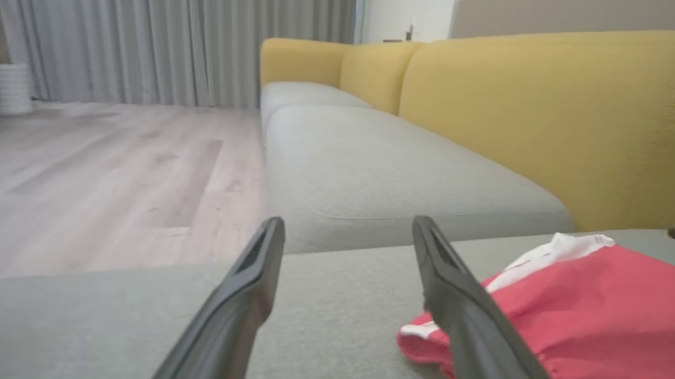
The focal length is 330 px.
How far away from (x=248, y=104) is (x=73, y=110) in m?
1.453

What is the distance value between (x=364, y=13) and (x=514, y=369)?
11.357ft

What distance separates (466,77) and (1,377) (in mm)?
1179

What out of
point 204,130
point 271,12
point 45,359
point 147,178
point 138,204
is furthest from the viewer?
point 271,12

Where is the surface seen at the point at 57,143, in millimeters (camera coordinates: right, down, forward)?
(-1569, -256, 1852)

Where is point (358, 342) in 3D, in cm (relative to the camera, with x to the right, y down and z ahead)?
(1.5, 10.5, 22.1)

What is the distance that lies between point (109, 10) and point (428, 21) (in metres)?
2.781

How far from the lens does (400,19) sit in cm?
230.5

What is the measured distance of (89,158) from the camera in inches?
65.62

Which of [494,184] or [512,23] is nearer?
[494,184]

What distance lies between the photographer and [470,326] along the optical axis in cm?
6.8

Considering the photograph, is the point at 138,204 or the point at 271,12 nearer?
the point at 138,204

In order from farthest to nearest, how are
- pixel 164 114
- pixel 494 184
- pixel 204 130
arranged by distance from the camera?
1. pixel 164 114
2. pixel 204 130
3. pixel 494 184

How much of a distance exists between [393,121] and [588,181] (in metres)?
0.705

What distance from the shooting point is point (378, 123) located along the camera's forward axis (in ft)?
3.661

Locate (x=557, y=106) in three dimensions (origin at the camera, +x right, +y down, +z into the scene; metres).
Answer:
(0.496, -0.187, 0.725)

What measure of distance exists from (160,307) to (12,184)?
62.69 inches

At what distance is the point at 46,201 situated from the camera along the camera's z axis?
47.21 inches

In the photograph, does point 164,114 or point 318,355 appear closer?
point 318,355

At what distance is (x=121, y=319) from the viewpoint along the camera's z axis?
235 mm

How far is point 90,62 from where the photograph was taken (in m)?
3.011

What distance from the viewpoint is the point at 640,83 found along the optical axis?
567 millimetres

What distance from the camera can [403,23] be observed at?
7.416ft
